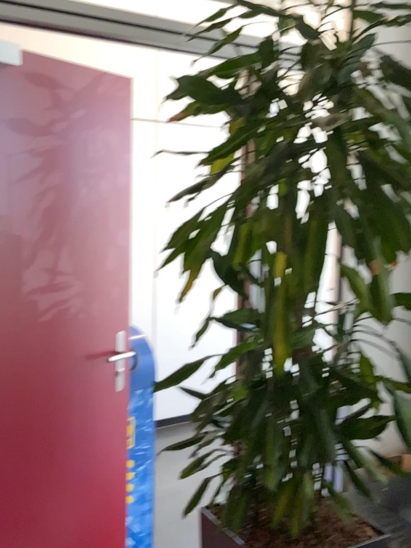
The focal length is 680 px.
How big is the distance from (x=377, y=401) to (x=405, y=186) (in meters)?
0.62

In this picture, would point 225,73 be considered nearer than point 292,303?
No

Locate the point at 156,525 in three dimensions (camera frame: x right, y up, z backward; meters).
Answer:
(-0.25, -1.27, -3.46)

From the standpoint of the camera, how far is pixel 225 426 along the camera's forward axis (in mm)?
1666

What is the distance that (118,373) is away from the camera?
8.87 feet

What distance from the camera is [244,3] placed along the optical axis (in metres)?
1.74

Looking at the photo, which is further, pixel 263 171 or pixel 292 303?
pixel 263 171

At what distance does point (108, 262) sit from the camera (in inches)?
102

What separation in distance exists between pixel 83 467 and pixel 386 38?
6.53 feet

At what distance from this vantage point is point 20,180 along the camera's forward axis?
2174 millimetres

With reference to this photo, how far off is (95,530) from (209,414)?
1141 millimetres

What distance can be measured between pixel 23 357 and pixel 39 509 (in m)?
0.55

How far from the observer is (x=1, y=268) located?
84.3 inches

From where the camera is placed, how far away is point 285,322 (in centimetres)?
161

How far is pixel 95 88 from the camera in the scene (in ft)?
7.98

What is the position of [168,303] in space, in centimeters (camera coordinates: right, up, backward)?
(-25, -20, -468)

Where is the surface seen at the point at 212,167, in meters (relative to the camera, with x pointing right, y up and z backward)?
(0.02, 0.28, -1.76)

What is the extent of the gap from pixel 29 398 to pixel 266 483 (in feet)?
3.15

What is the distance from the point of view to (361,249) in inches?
68.7

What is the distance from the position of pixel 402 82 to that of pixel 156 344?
11.2 feet
